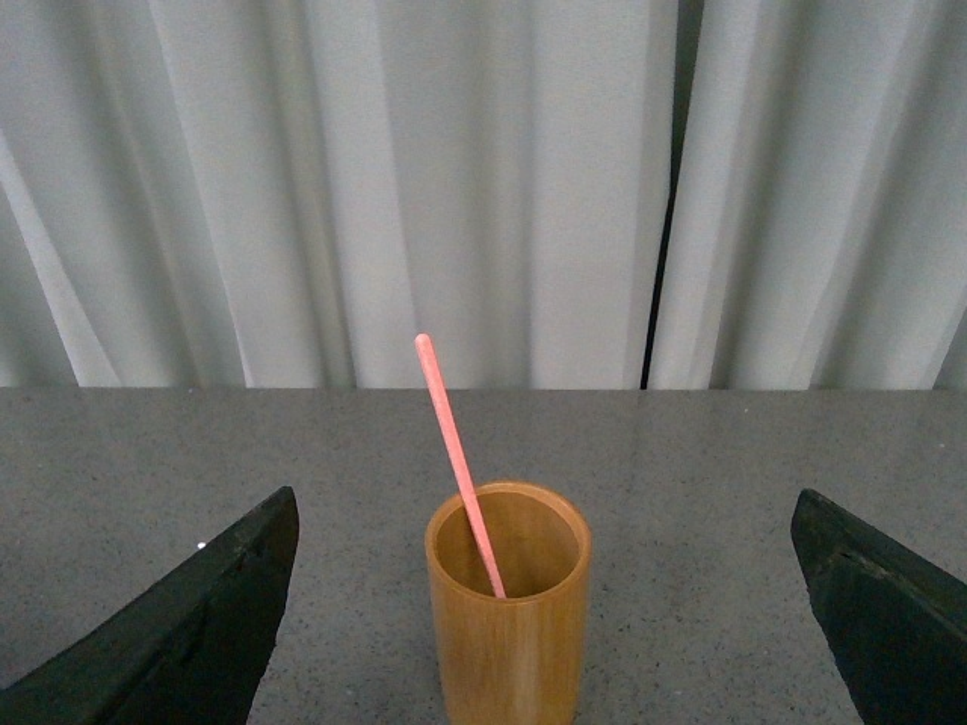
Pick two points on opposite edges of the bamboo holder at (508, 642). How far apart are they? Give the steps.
Physical span ≈ 7.3 cm
Edges: (432, 602), (585, 602)
Span in pixels = 585 - 432 = 153 px
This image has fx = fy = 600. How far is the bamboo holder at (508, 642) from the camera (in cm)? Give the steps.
Distance = focal length · physical span / span in pixels = 600 · 7.3 / 153 = 28.6 cm
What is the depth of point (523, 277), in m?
0.633
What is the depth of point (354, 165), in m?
0.545
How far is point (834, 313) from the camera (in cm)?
61.8
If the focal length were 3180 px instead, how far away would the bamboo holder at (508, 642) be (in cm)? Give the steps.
Distance = focal length · physical span / span in pixels = 3180 · 7.3 / 153 = 151.7 cm
